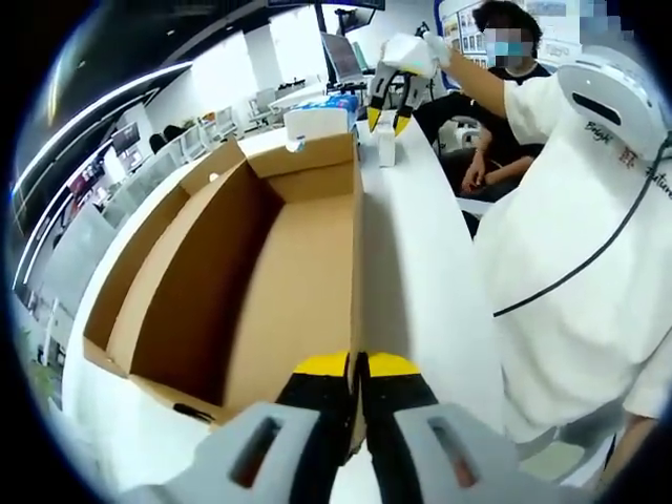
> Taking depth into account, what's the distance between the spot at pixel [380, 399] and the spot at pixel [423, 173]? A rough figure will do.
roughly 331 millimetres
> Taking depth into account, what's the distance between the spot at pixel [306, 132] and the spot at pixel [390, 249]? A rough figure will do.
roughly 220 millimetres
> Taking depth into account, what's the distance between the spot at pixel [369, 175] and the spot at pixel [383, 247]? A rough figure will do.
roughly 158 millimetres
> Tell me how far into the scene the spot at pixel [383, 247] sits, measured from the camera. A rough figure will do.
roughly 236 millimetres
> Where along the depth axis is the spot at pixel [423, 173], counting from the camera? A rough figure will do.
roughly 322 millimetres
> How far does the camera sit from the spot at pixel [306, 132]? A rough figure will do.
roughly 295 millimetres
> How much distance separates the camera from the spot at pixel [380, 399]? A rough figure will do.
roughly 64 millimetres
